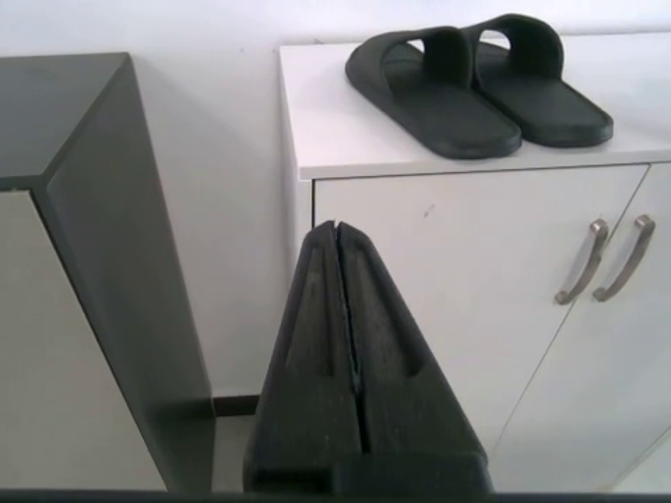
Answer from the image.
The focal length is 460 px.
For the log: distance between the black slippers at [478, 85] and point [65, 85]? (Unit: mm) A rough figure will do. Spell it out. -> three hundred sixty-six millimetres
The black slippers at [478, 85] or point [552, 157], farther from camera? -> the black slippers at [478, 85]
what is distance of point [238, 260] to the camera
(Unit: mm) A rough figure will do. Spell it out. -> seven hundred sixteen millimetres
Ranking point [65, 85] and point [256, 248] by distance from the camera, which comes out farther? -> point [256, 248]
What's the camera depth reading for point [355, 182]? (Unit: mm) A rough figure will do. Spell it out. -> three hundred five millimetres
Is distance camera to point [473, 344] smaller than 200 millimetres? Answer yes or no. -> no
